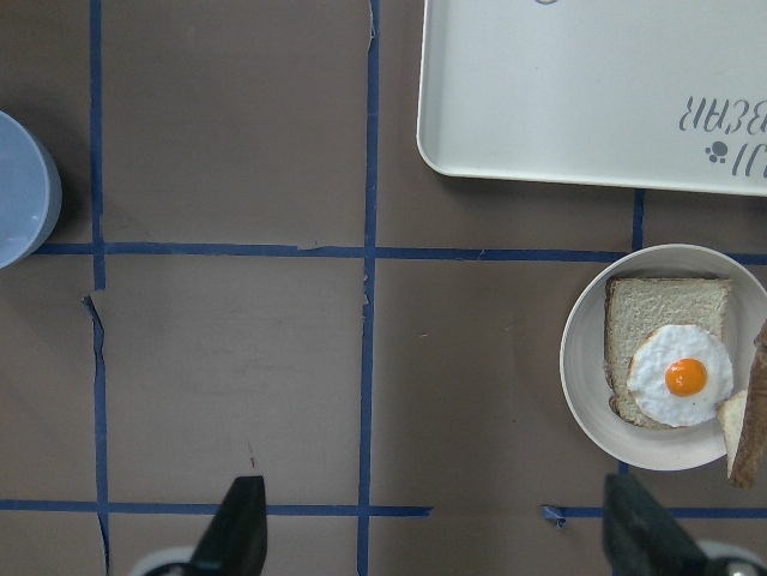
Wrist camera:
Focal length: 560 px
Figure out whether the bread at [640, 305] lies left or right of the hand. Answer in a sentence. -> The side of the gripper that the bread at [640, 305] is on is the right.
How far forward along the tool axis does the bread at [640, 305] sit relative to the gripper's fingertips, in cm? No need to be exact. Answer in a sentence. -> The fingertips would draw even with the bread at [640, 305] after a forward move of 32 centimeters.
